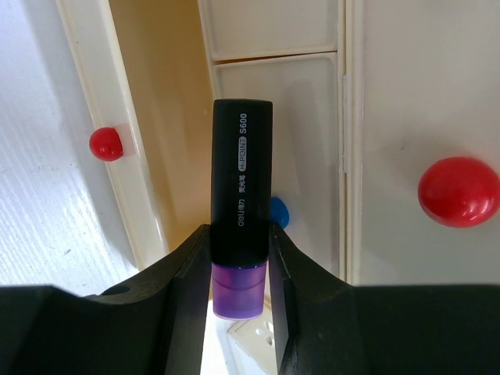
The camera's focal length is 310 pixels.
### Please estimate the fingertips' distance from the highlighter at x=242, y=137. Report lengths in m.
About 0.048 m

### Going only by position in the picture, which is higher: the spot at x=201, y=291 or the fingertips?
The fingertips

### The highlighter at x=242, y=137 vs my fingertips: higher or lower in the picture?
Higher

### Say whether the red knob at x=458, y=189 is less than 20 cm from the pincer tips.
Yes

